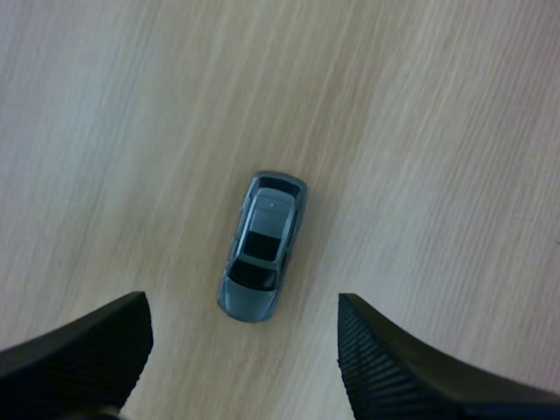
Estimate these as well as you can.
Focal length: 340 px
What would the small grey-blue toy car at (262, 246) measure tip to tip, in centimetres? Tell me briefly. Measured end to end, the small grey-blue toy car at (262, 246) is approximately 6.7 centimetres.
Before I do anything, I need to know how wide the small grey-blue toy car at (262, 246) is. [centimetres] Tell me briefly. Measured across, the small grey-blue toy car at (262, 246) comes to 2.4 centimetres.
